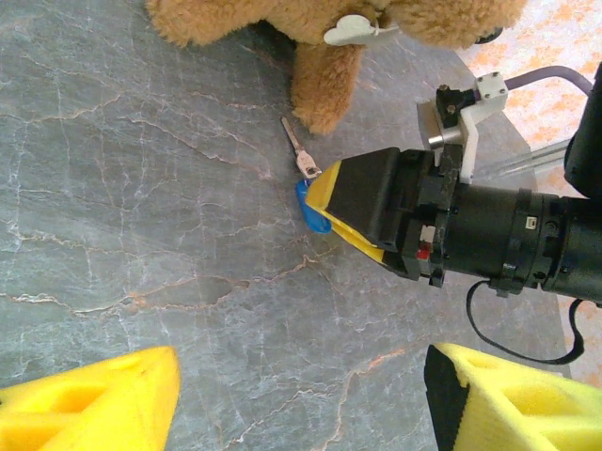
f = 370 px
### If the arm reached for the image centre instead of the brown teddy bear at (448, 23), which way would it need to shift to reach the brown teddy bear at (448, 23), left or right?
right

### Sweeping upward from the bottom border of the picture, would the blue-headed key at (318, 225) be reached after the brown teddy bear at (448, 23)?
no

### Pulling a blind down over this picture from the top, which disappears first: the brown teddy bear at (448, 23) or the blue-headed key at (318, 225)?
the brown teddy bear

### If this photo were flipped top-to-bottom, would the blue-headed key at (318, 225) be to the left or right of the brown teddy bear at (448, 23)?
left

